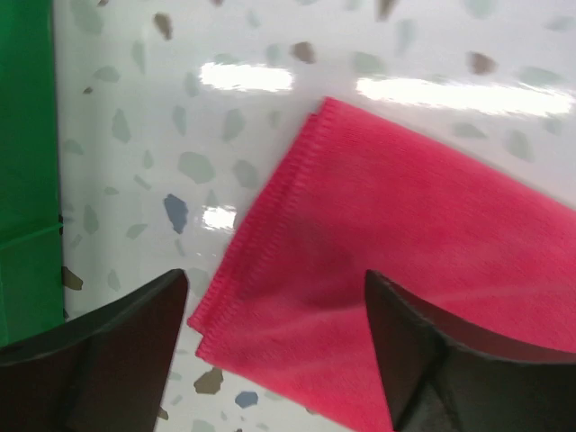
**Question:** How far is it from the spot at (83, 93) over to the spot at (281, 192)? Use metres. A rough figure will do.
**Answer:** They're about 0.11 m apart.

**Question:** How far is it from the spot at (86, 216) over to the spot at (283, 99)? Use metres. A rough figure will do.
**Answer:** They're about 0.13 m apart.

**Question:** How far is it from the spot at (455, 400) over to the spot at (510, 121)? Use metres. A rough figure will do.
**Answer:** They're about 0.14 m apart.

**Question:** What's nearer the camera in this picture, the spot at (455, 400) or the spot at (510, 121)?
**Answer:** That's the spot at (455, 400).

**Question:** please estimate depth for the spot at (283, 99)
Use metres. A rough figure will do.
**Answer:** About 0.17 m from the camera.

